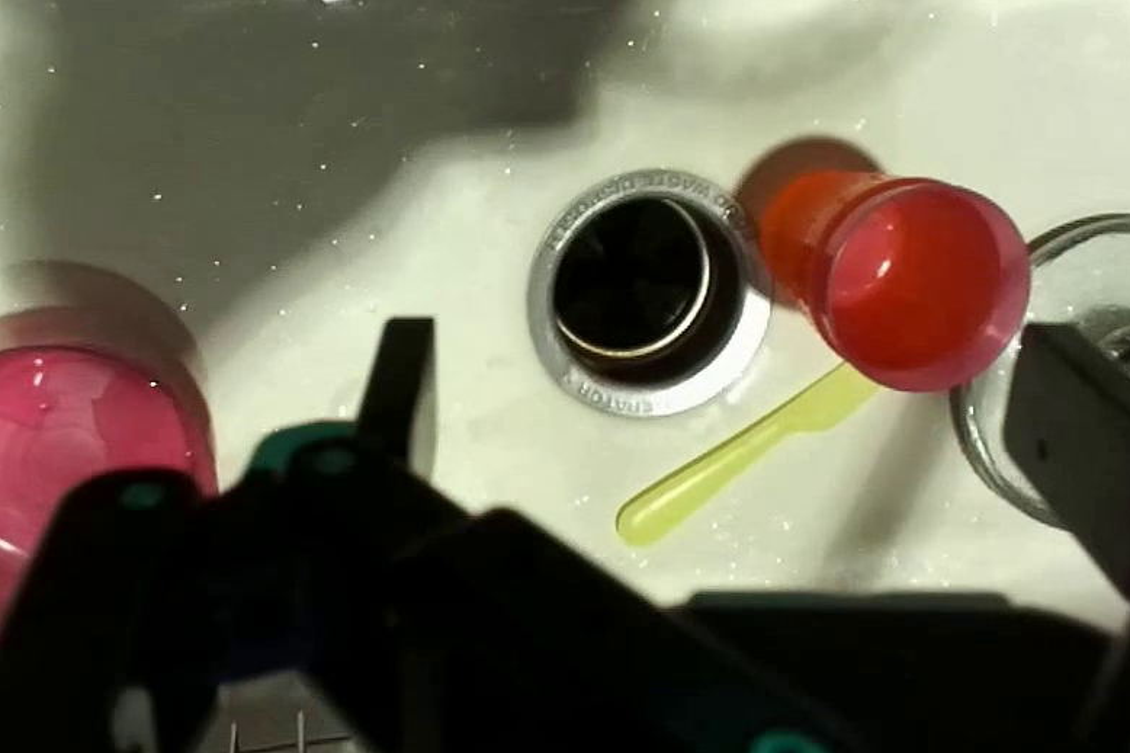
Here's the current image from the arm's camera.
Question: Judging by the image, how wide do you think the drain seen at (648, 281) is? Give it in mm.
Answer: 107

